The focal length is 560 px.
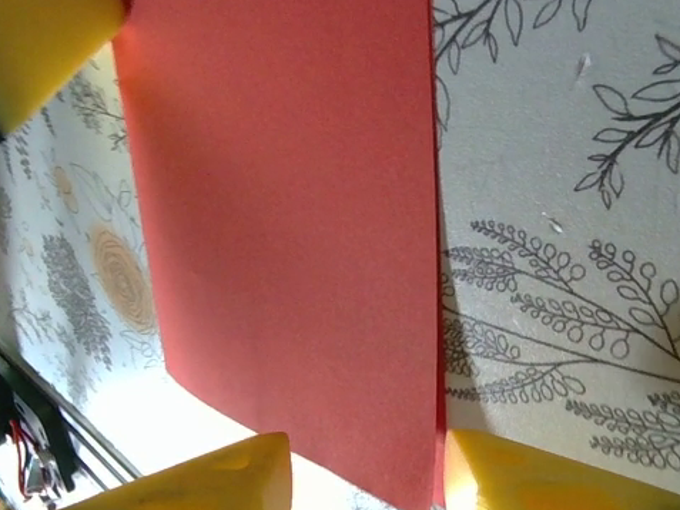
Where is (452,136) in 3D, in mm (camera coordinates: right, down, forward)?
(17, -18, 83)

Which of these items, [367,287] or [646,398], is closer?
[646,398]

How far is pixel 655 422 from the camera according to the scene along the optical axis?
0.251ft

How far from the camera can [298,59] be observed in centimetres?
9.8

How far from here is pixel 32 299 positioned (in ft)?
0.969

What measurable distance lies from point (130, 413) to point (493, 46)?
228 mm

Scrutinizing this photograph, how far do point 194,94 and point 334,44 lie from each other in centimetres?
4.4

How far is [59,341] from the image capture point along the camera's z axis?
11.26 inches

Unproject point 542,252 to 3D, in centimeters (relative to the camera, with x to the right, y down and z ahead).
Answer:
(2.9, 0.0, 7.9)

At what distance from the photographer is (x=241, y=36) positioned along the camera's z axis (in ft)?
0.348

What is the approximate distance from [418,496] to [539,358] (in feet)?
0.155

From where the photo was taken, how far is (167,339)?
18.0 cm

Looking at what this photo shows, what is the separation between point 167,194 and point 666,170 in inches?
4.55

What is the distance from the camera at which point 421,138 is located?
0.087 metres

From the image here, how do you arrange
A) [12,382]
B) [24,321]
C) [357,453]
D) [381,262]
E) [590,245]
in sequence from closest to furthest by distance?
[590,245] → [381,262] → [357,453] → [24,321] → [12,382]

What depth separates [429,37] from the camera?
0.080m

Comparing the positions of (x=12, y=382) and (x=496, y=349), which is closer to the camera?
(x=496, y=349)

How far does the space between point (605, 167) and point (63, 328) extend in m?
0.266

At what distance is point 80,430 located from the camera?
32.6cm

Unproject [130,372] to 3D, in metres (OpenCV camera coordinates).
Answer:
(-0.083, 0.047, 0.225)

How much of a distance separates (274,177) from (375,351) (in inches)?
1.59

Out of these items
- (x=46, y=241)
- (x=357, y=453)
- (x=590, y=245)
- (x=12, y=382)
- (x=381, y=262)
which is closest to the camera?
(x=590, y=245)

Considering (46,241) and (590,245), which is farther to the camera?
(46,241)
